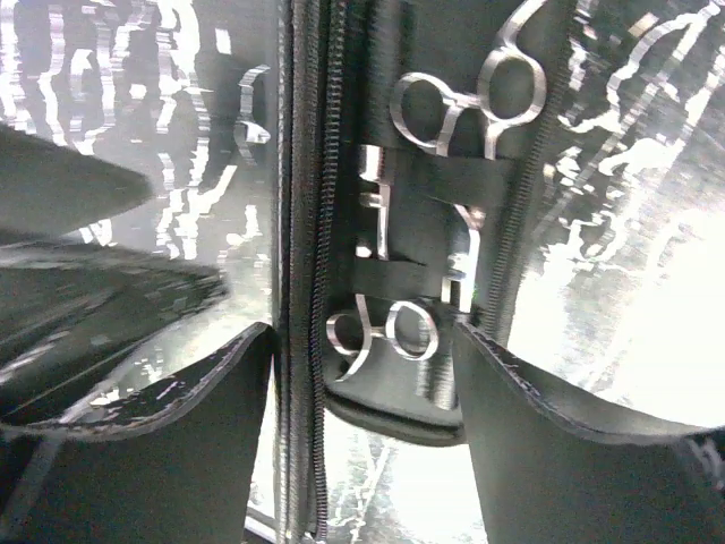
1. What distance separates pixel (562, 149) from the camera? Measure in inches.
Estimated at 6.7 inches.
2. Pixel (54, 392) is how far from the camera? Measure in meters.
Pixel (54, 392) sits about 0.123 meters away.
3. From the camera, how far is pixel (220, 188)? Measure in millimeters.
I'd estimate 232 millimeters.
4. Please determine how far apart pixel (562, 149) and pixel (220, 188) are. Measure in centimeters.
Approximately 16.4 centimeters.
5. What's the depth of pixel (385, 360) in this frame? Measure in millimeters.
I'd say 211 millimeters.
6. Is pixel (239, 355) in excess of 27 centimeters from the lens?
no
